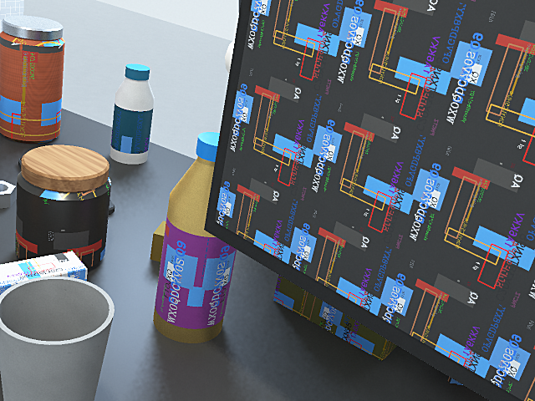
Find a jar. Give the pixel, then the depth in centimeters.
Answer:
[63,204], 56.4 centimeters

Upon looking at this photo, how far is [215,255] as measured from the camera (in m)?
0.513

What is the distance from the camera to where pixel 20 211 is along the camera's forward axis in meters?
0.581

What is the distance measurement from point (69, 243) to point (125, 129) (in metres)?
0.282

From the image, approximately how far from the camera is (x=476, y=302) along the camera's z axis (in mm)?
343

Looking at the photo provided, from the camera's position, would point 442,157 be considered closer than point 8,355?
Yes

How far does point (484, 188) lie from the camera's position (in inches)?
12.83

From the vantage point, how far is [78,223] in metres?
0.579

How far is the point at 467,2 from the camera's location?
31.1 centimetres

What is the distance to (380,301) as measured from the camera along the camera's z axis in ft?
1.249

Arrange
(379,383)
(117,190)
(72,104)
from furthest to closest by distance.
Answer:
(72,104) > (117,190) > (379,383)

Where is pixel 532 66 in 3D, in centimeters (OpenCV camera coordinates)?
(12.1, -6.2, 29.9)

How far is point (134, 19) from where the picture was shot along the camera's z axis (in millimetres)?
5573

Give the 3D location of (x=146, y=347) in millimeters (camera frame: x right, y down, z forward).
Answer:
(-99, 120, 532)

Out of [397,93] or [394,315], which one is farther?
[394,315]

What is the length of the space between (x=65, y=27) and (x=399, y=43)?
16.167ft

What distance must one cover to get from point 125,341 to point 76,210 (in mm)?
124

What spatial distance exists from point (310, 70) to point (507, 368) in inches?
7.66
